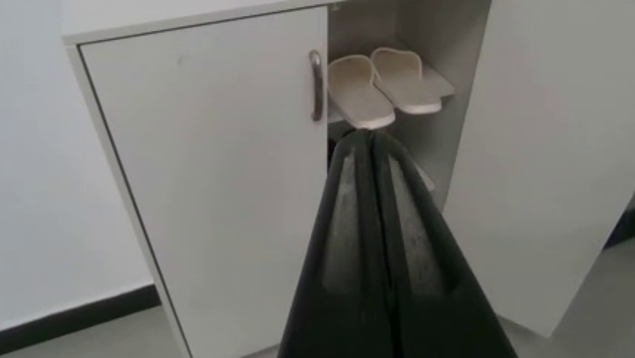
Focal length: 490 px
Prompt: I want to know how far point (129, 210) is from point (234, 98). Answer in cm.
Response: 18.5cm

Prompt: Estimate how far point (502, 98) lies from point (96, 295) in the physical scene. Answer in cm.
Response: 91.8cm

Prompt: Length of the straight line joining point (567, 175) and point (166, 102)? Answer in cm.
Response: 57.1cm

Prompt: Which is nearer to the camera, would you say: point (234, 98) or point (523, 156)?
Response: Point (234, 98)

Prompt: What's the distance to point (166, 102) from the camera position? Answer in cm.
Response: 51.5cm

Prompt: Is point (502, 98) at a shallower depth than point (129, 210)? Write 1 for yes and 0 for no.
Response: 0

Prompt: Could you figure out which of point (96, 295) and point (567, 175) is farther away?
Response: Point (96, 295)

